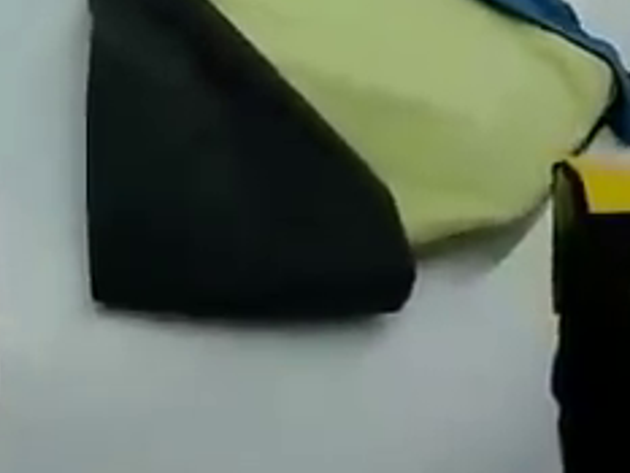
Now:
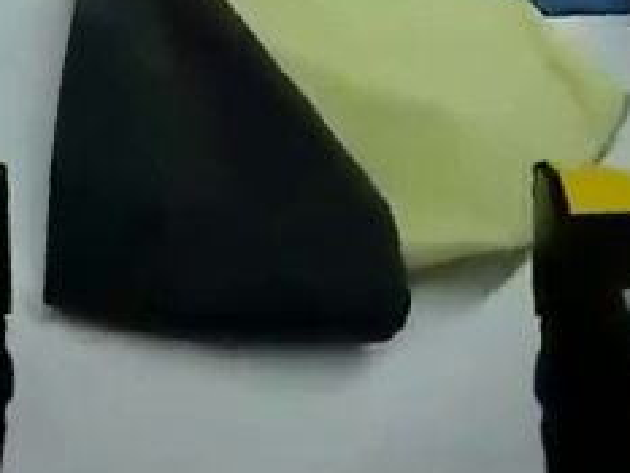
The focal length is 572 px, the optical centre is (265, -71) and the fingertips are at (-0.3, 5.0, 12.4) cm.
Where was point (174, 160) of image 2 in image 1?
[192, 164]
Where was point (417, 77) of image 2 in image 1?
[412, 76]
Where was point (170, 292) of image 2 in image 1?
[197, 280]
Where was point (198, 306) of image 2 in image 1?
[222, 294]
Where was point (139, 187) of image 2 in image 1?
[163, 190]
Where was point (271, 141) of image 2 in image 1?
[278, 142]
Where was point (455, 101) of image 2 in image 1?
[450, 95]
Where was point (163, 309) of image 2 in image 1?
[191, 298]
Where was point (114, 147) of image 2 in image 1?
[138, 156]
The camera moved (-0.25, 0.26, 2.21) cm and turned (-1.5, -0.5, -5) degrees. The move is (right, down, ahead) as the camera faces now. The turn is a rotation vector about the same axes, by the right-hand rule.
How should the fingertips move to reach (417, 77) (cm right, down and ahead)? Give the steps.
Match in image 1: (412, 76)
Lens distortion: too large to triangulate
Depth by eye ≈ 27.1 cm
Right of the camera ≈ 7.6 cm
Down from the camera ≈ 7.4 cm
Offset = (right, down, depth) − fingertips = (7.6, 7.4, 27.1) − (-0.3, 5.0, 12.4) = (7.9, 2.4, 14.7) cm
Between the fingers? no
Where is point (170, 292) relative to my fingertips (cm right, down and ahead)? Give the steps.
Match in image 1: (197, 280)
Lens distortion: too large to triangulate
Depth by eye ≈ 13.4 cm
Right of the camera ≈ -2.7 cm
Down from the camera ≈ 10.1 cm
Offset = (right, down, depth) − fingertips = (-2.7, 10.1, 13.4) − (-0.3, 5.0, 12.4) = (-2.4, 5.1, 1.0) cm
Between the fingers? no
